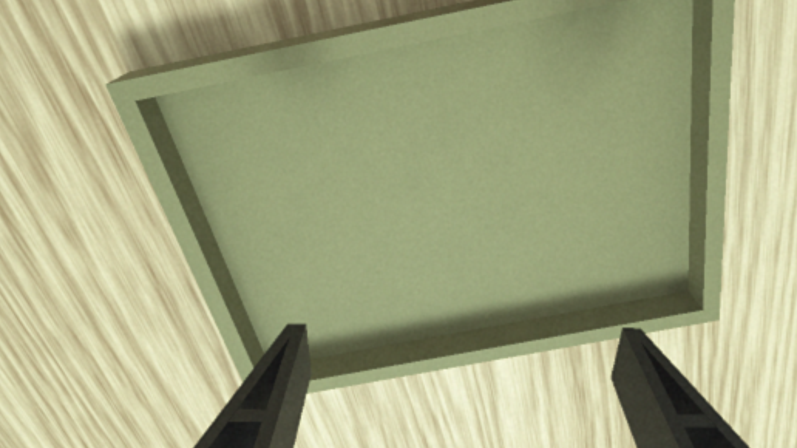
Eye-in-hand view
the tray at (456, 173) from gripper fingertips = 7 cm
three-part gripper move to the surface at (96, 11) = 10 cm left, 6 cm up and 7 cm forward
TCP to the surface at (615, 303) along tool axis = 7 cm
